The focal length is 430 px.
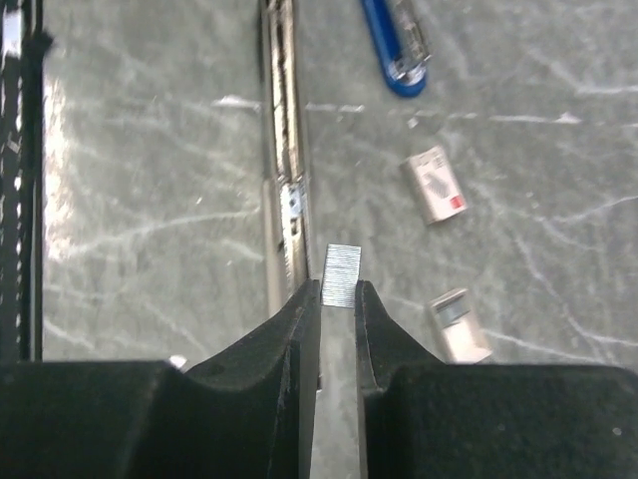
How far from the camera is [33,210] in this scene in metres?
0.271

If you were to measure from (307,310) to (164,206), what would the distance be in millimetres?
205

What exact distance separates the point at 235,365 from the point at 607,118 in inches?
18.02

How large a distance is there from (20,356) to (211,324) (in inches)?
4.13

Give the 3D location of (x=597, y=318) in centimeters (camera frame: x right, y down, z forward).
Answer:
(24.6, 7.0, 36.1)

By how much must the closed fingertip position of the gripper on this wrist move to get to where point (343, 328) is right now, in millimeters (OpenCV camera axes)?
(11, 45, 157)

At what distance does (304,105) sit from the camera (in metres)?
0.317

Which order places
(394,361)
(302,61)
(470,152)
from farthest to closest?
(470,152), (302,61), (394,361)

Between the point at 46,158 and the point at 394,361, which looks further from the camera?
the point at 46,158

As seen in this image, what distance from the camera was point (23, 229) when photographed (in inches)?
10.55

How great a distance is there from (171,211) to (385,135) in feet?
0.547

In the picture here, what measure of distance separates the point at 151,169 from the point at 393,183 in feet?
0.563

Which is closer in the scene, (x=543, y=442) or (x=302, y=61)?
(x=543, y=442)

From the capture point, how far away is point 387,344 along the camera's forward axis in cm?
8.7

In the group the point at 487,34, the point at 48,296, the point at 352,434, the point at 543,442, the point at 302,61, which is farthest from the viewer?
the point at 487,34

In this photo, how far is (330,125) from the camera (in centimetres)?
32.6

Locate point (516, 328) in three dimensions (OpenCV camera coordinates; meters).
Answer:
(0.162, 0.073, 0.340)

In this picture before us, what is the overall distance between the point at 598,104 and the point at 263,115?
0.325m

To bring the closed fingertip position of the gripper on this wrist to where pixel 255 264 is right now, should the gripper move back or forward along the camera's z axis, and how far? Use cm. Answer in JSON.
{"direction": "forward", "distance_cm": 14.9}

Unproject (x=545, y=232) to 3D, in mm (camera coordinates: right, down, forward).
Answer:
(198, -6, 361)

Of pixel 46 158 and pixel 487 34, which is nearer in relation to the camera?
pixel 46 158

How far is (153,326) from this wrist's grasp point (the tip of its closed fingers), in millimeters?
172

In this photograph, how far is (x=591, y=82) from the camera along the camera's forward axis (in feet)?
1.308

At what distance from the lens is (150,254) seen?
0.283 m

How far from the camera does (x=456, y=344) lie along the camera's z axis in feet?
1.031

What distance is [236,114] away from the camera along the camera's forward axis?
310mm

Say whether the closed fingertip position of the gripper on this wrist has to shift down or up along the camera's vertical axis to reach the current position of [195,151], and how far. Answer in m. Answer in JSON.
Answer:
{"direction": "up", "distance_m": 0.078}
